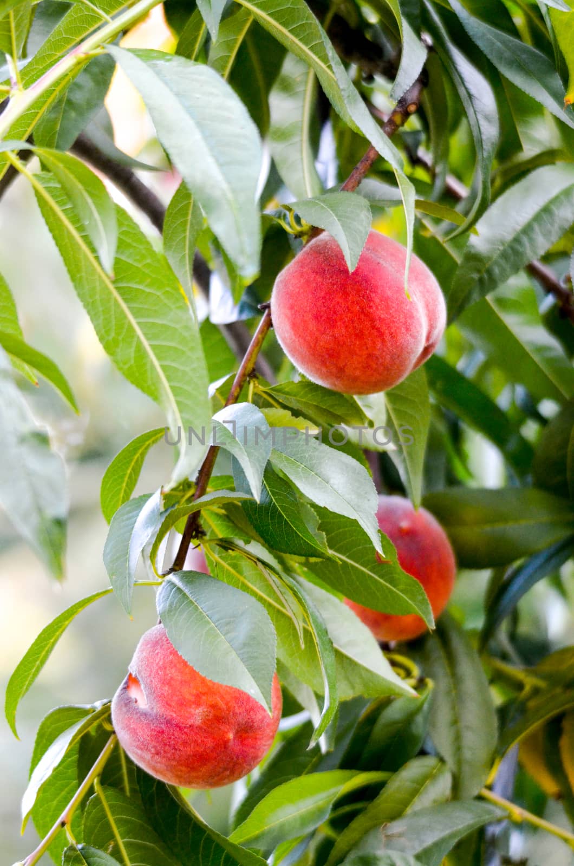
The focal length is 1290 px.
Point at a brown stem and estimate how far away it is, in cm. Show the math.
Pixel: (213, 450)
Edge pixels: (169, 571), (268, 307)
Size in pixels = sqrt((268 - 169)**2 + (571 - 307)**2) = 282 px
Physical size ~ 12.1 cm
Depth = focal length * physical size / size in pixels = 1290 * 12.1 / 282 = 55.4 cm
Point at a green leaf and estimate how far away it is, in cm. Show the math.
Pixel: (138, 318)
Edge pixels: (41, 175), (203, 453)
Size in pixels = sqrt((203 - 41)**2 + (453 - 175)**2) = 322 px
Physical size ~ 11.7 cm
Depth = focal length * physical size / size in pixels = 1290 * 11.7 / 322 = 46.9 cm
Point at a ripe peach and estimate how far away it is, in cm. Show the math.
Pixel: (356, 314)
Edge pixels: (271, 304), (443, 327)
Size in pixels = sqrt((443 - 271)**2 + (327 - 304)**2) = 174 px
Physical size ~ 7.5 cm
Depth = focal length * physical size / size in pixels = 1290 * 7.5 / 174 = 55.6 cm
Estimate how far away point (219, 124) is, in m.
0.429
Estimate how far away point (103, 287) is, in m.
0.475
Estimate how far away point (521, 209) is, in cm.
65.1
